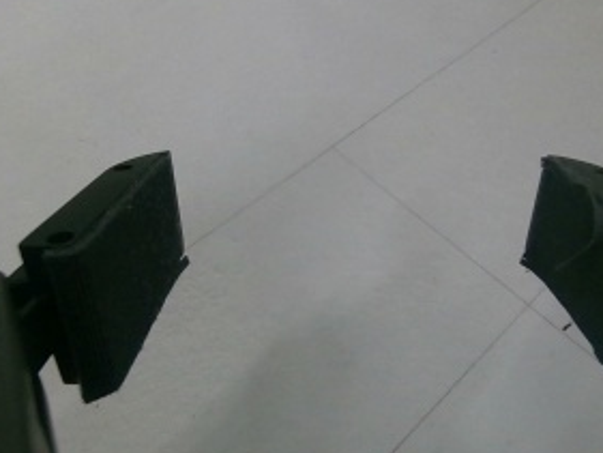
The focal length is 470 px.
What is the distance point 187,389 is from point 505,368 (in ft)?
0.310

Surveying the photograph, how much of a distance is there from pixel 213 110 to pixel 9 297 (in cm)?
14.7

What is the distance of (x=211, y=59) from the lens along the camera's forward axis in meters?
0.224

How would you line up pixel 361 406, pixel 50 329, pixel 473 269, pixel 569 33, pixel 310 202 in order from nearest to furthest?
pixel 50 329
pixel 361 406
pixel 473 269
pixel 310 202
pixel 569 33

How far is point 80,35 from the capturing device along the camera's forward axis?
24.1 cm

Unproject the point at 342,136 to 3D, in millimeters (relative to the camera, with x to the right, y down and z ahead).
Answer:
(17, -37, 190)

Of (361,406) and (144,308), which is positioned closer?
(144,308)

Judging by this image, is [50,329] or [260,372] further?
[260,372]

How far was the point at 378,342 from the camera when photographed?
143mm

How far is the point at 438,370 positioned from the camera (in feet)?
0.448

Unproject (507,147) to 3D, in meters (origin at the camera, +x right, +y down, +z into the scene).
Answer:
(0.082, -0.031, 0.180)

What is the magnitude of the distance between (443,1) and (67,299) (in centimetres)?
23.3

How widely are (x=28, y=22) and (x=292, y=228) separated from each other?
196 mm

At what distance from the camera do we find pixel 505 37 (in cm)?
21.5

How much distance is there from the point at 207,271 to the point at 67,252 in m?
0.092

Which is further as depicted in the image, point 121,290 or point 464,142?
point 464,142

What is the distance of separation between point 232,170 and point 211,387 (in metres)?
0.083

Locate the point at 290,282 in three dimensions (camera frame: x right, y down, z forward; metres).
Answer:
(-0.003, 0.019, 0.156)

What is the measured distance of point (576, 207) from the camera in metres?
0.086

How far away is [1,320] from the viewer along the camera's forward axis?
6.5 cm

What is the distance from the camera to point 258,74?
21.5 centimetres

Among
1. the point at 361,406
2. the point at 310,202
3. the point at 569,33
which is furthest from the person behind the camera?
the point at 569,33

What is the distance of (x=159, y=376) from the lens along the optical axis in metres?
0.143
